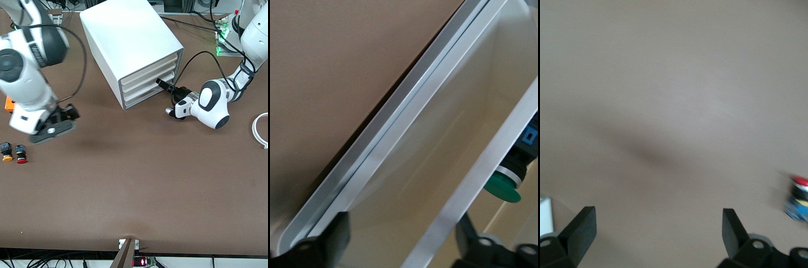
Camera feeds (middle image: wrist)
Q: I need the distance from the fingertips to the button at (x=515, y=168). Give it in inches.
A: Approx. 4 in.
